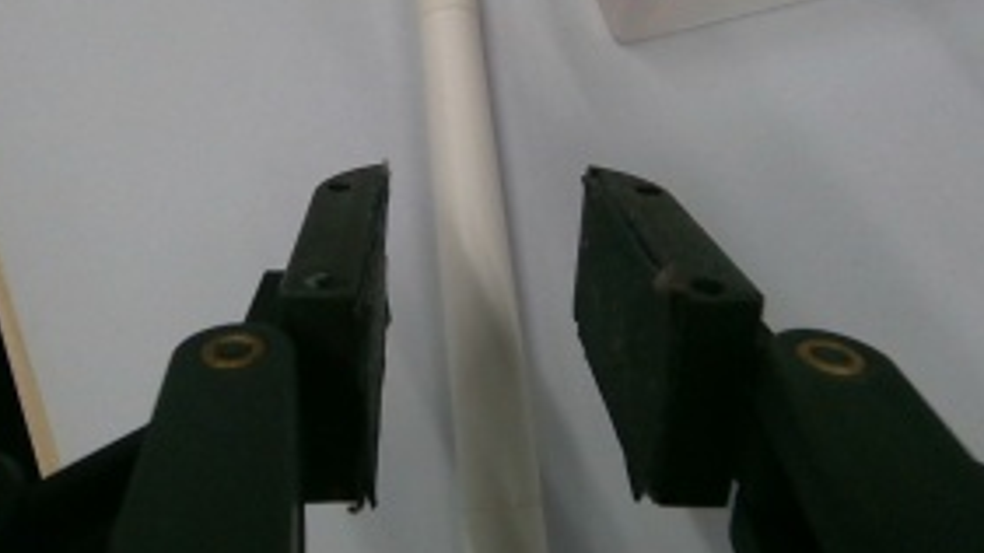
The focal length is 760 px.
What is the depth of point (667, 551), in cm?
12.5
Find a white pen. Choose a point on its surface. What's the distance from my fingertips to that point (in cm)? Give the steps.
Where the fingertips would meet: pixel (468, 215), depth ≈ 11.2 cm
White pen: pixel (463, 155), depth ≈ 14.4 cm
Forward = object depth - fingertip depth = 14.4 - 11.2 = 3.2 cm
Right of the fingertips ≈ 0.2 cm
Down from the fingertips ≈ -0.9 cm
Straight-line distance = √(forward² + right² + down²) = √(3.2² + 0.2² + (-0.9)²) = 3.3 cm
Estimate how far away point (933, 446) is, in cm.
5.7
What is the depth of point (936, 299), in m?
0.135
